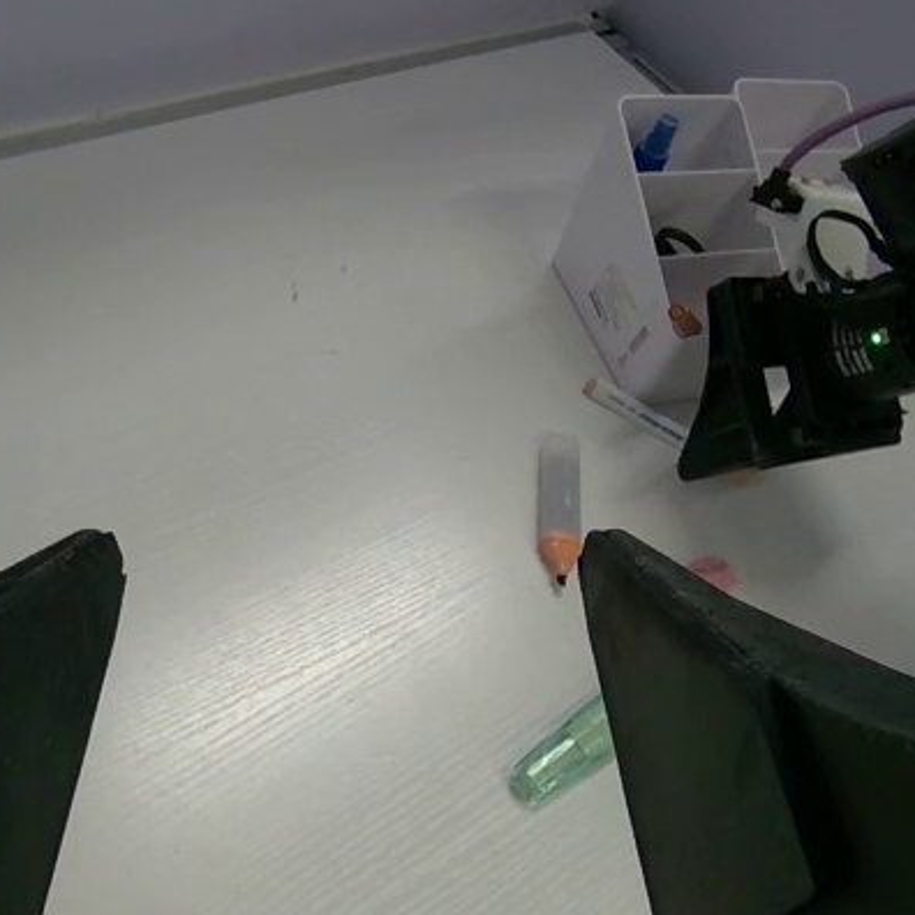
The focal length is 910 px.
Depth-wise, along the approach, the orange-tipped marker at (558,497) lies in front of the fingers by 9.2 inches.
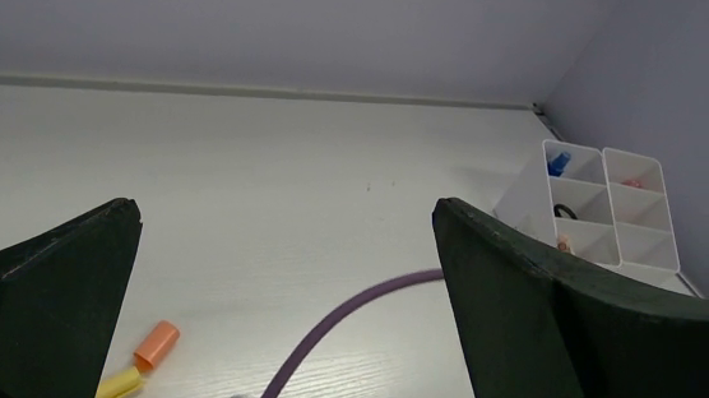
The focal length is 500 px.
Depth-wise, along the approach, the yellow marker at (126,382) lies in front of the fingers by 1.2 inches.
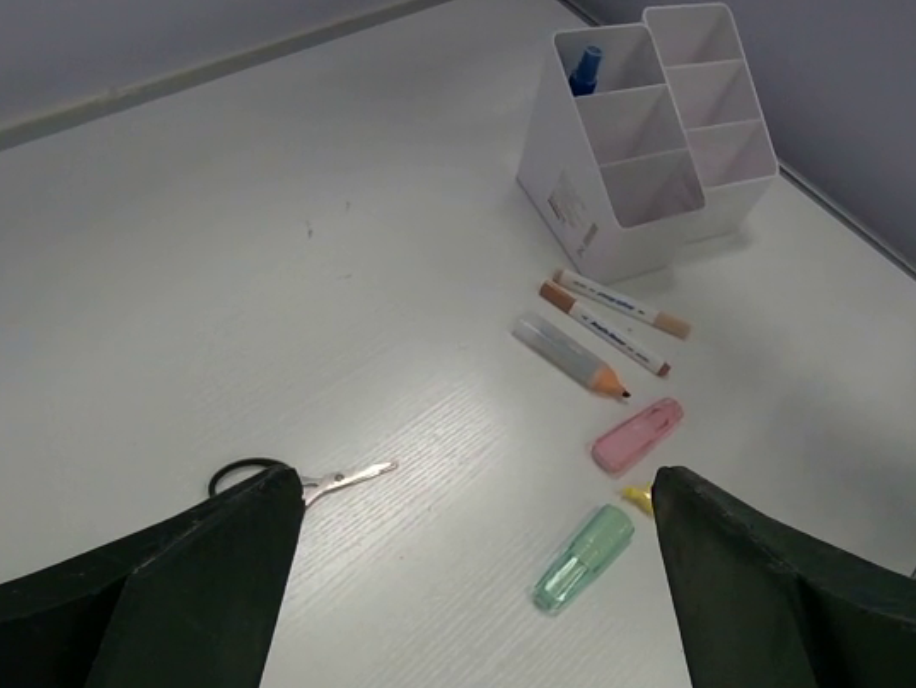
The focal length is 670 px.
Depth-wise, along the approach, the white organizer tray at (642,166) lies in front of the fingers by 15.7 inches.
